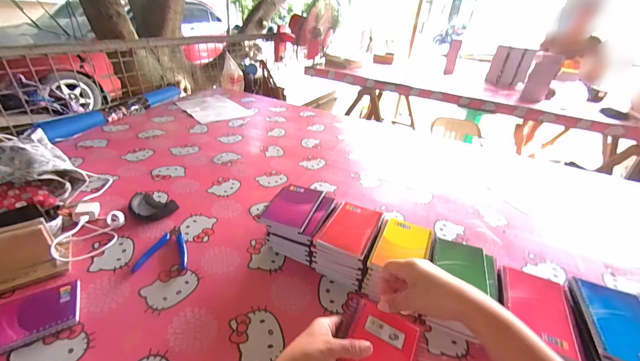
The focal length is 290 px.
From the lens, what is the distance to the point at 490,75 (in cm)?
229.9

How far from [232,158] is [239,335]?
545mm

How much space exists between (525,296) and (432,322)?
14.0 centimetres

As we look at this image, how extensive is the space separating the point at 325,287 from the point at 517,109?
5.693 ft

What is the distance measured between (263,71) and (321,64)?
789 millimetres

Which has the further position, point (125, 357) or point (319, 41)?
point (319, 41)

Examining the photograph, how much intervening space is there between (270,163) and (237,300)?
45.7 centimetres

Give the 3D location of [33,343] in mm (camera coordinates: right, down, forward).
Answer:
(-378, 215, 377)

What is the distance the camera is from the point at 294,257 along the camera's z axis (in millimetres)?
539

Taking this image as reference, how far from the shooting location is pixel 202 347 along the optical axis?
0.39 meters

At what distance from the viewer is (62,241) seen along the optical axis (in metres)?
0.50

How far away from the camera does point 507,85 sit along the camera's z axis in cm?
224.6

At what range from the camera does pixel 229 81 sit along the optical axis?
1528 mm

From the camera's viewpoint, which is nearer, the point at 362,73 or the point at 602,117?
the point at 602,117

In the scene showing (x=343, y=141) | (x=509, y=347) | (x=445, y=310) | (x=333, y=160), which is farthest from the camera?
(x=343, y=141)

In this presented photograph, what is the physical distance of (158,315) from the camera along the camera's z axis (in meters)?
0.43

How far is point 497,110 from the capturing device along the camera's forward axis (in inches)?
69.09

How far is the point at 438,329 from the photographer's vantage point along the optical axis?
1.456 ft

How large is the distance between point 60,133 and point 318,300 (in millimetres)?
918

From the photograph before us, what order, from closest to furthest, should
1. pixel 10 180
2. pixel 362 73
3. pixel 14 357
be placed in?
pixel 14 357 < pixel 10 180 < pixel 362 73

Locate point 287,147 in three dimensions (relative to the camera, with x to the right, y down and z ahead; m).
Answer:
(-0.107, -0.110, 0.954)

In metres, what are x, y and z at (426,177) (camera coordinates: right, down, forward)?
(0.316, -0.010, 0.851)

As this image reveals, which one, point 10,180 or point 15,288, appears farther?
point 10,180
